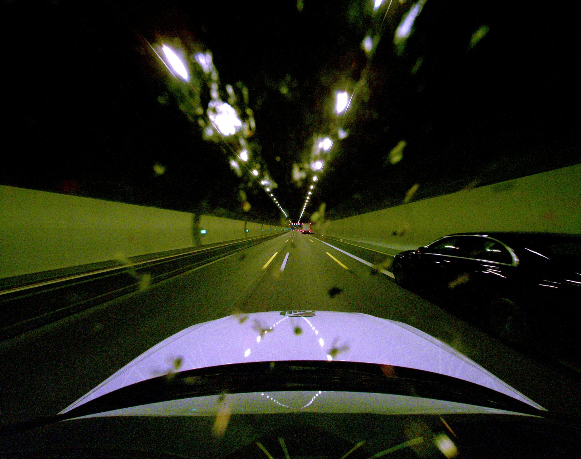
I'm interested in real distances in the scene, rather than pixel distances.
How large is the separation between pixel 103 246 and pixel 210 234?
13533mm

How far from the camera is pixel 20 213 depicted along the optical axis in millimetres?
7536

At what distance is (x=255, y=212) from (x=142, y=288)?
38394 millimetres

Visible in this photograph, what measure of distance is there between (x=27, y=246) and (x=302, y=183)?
84.6 ft

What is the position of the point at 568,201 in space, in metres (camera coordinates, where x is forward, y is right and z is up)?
(5.71, 7.19, 0.69)

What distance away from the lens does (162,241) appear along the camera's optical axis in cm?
1544

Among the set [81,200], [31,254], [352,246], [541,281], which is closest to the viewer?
[541,281]

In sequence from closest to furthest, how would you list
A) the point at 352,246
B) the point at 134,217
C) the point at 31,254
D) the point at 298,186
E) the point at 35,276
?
the point at 35,276 → the point at 31,254 → the point at 134,217 → the point at 352,246 → the point at 298,186

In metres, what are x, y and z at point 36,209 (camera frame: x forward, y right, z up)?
(8.03, -9.52, 0.69)

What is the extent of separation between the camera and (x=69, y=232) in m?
9.21

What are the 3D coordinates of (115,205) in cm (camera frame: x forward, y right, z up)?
(1136, -937, 116)

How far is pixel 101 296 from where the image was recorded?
468 centimetres

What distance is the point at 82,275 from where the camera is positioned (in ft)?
25.4

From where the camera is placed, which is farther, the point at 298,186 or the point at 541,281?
the point at 298,186

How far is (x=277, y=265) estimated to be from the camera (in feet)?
29.9

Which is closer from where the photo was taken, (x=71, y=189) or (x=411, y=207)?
(x=71, y=189)

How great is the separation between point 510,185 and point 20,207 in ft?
54.3

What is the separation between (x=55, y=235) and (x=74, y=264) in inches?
52.9

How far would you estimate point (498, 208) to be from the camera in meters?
7.67

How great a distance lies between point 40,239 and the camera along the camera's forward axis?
814cm

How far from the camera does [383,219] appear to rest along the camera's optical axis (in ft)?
58.5

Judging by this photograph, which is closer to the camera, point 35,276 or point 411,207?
point 35,276

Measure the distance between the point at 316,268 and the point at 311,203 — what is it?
38804 millimetres
